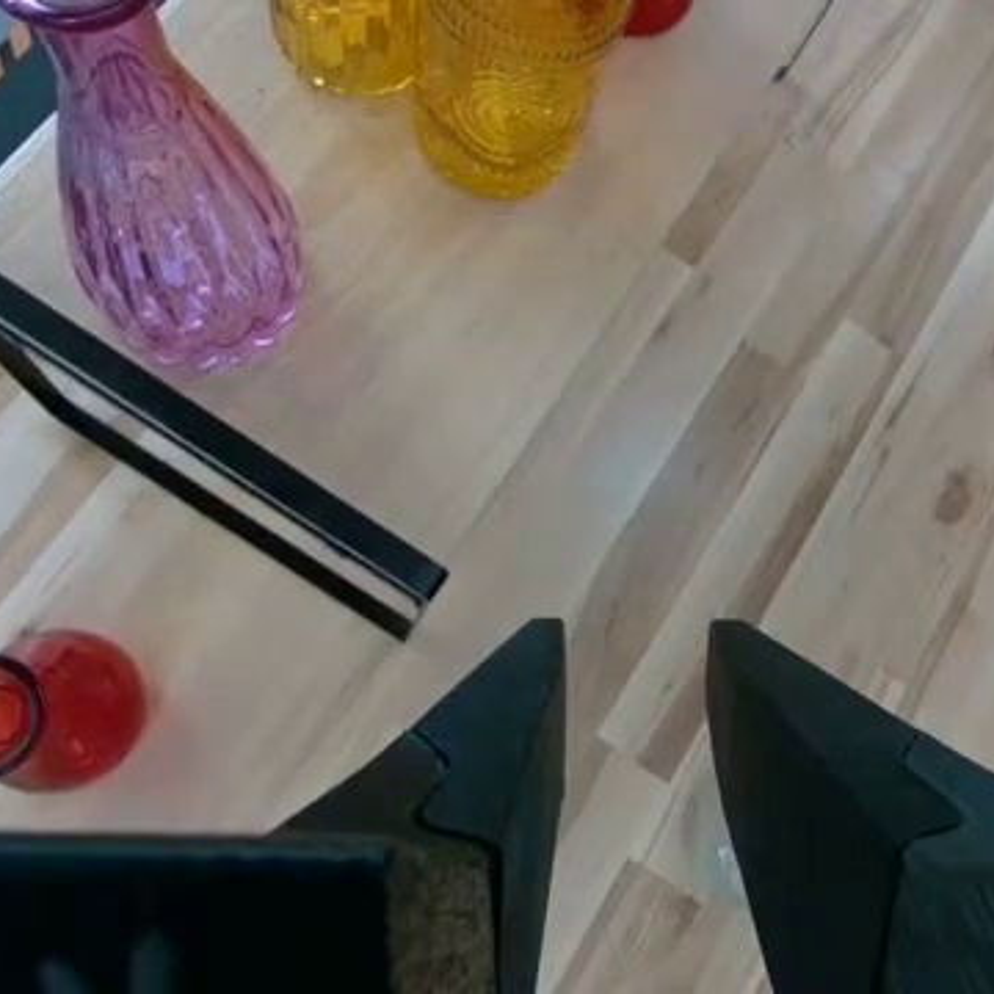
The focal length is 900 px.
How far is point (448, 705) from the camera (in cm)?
8.0
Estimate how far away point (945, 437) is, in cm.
51.8
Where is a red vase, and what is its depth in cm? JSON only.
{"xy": [28, 713], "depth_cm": 31.1}
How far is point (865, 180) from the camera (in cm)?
54.5
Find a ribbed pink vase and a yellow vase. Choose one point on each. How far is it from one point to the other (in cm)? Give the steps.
Ribbed pink vase: at (178, 205), depth: about 23.4 cm
Yellow vase: at (514, 53), depth: about 25.7 cm
Gap in the image plane: about 10.1 cm
Depth gap = 25.7 - 23.4 = 2.3 cm
Total distance = sqrt(gap in the image plane^2 + depth gap^2) = sqrt(10.1^2 + 2.3^2) = 10.4 cm
